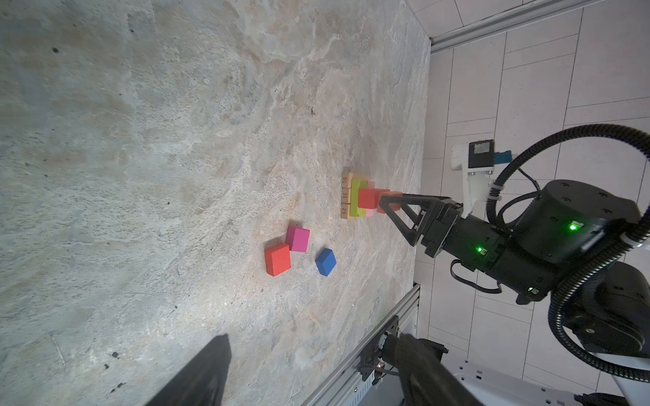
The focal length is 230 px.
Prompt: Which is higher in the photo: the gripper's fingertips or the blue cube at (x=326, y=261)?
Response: the blue cube at (x=326, y=261)

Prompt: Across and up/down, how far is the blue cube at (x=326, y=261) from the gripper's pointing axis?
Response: 2.3 cm to the right, then 13.4 cm down

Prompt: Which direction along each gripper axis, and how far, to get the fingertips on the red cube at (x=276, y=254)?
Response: 4.3 cm to the left, then 7.8 cm down, then 17.1 cm forward

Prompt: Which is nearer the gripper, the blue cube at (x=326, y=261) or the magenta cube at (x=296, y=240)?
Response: magenta cube

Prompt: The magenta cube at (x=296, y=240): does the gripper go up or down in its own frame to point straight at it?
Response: down

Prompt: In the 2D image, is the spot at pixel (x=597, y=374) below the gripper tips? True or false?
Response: true

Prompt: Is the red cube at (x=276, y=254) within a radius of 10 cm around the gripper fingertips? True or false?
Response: false

